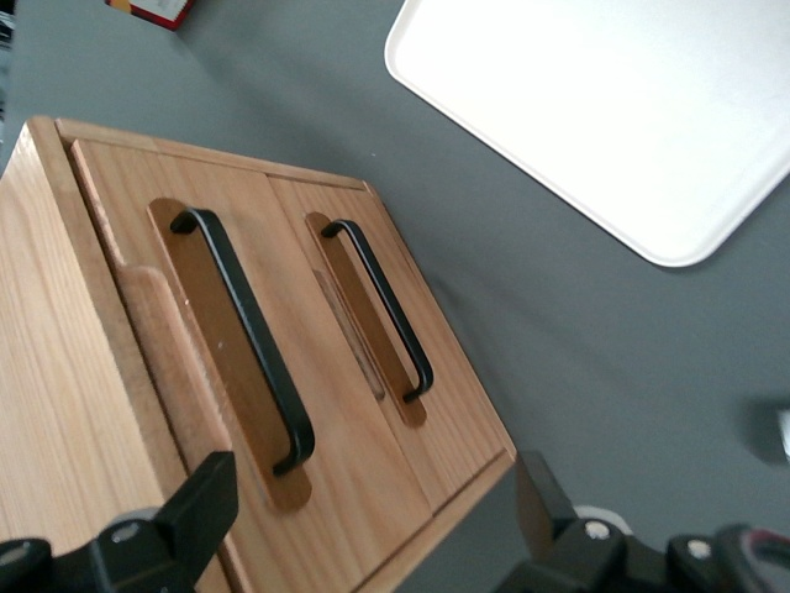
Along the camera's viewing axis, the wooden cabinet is 23.5 cm out.
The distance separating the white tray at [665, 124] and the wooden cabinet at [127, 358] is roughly 41.4 cm.
